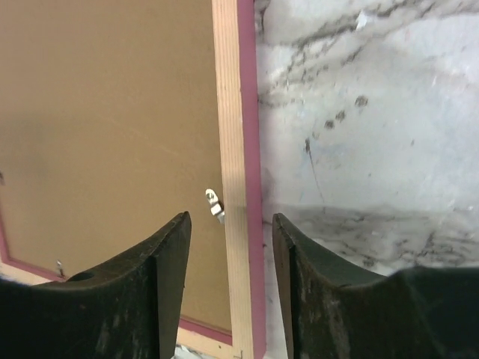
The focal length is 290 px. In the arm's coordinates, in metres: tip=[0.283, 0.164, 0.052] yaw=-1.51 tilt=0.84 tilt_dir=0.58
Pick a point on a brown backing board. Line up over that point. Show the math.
Brown backing board: pixel (110, 140)
Spot straight below the gripper: (251, 209)
Offset right in the picture ≈ -0.123 m
Offset up in the picture ≈ 0.039 m
Picture right, in the arm's axes = (cos(yaw), sin(yaw)) = (cos(-1.51), sin(-1.51)) = (0.061, -0.998)
Picture up, in the arm's axes = (-sin(yaw), cos(yaw)) = (0.998, 0.061)
Move = offset right × picture right + offset up × picture up = -0.123 × (0.061, -0.998) + 0.039 × (0.998, 0.061) = (0.031, 0.125) m
New position = tip + move = (0.283, 0.164) + (0.031, 0.125) = (0.314, 0.289) m
Distance to move = √(0.031² + 0.125²) = 0.129 m
Lined up to begin with (within 0.02 m)? 0.129 ≥ 0.02, so no
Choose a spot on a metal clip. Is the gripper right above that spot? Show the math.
Metal clip: pixel (217, 209)
Spot straight below the gripper: (251, 209)
Offset right in the picture ≈ -0.026 m
Offset up in the picture ≈ -0.004 m
Picture right, in the arm's axes = (cos(yaw), sin(yaw)) = (cos(-1.51), sin(-1.51)) = (0.061, -0.998)
Picture up, in the arm's axes = (-sin(yaw), cos(yaw)) = (0.998, 0.061)
Move = offset right × picture right + offset up × picture up = -0.026 × (0.061, -0.998) + (-0.004) × (0.998, 0.061) = (-0.006, 0.026) m
New position = tip + move = (0.283, 0.164) + (-0.006, 0.026) = (0.277, 0.190) m
Distance to move = √((-0.006)² + 0.026²) = 0.027 m
Lined up (within 0.02 m)? 0.027 ≥ 0.02, so no
